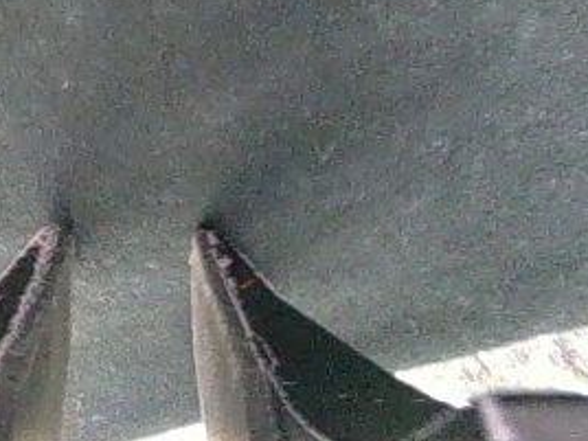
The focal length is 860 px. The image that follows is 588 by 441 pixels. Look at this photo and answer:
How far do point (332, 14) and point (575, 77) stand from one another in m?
0.035

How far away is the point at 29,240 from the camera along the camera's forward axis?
0.478ft

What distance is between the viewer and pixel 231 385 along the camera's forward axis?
9.4cm

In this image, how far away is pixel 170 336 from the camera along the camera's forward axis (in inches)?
6.42

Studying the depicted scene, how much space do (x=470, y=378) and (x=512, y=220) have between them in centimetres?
4.1

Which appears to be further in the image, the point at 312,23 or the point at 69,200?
the point at 69,200

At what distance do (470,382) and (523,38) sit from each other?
75 millimetres

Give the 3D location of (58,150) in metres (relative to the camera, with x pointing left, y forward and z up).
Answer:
(0.037, 0.132, 0.011)

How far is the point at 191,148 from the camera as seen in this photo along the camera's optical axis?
5.18 inches

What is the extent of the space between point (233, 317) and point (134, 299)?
54mm

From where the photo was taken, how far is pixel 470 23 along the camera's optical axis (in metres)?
0.120

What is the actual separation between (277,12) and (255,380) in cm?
5.2

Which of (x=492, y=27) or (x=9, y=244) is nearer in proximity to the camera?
(x=492, y=27)

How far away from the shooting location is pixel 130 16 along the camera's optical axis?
11.4cm

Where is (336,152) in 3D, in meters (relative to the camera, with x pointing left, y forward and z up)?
(-0.006, 0.132, 0.010)

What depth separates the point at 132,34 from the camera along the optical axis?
116 mm

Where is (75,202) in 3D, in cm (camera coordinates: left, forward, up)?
(3.6, 14.0, 0.3)

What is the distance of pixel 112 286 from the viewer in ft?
0.501

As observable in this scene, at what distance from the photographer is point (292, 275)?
14.9 cm

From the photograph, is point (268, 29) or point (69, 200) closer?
point (268, 29)

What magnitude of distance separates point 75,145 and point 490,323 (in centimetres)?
7.9
